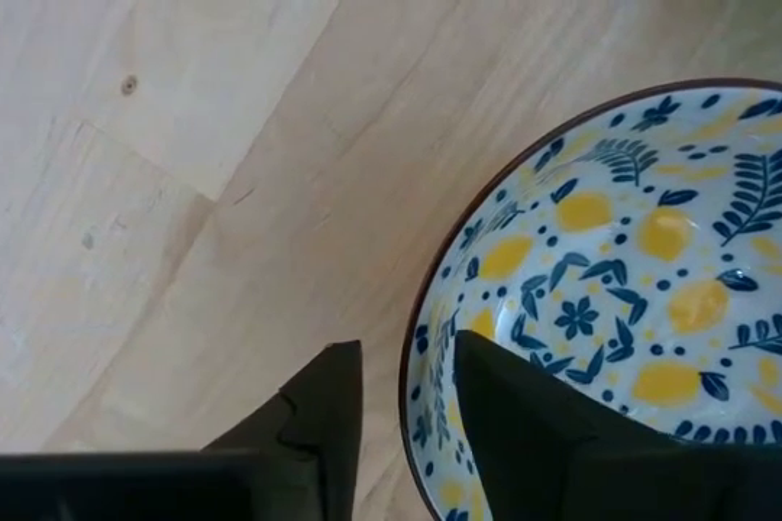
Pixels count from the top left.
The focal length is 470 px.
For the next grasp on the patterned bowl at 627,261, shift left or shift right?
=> right
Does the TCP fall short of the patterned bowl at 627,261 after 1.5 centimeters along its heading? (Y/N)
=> Y
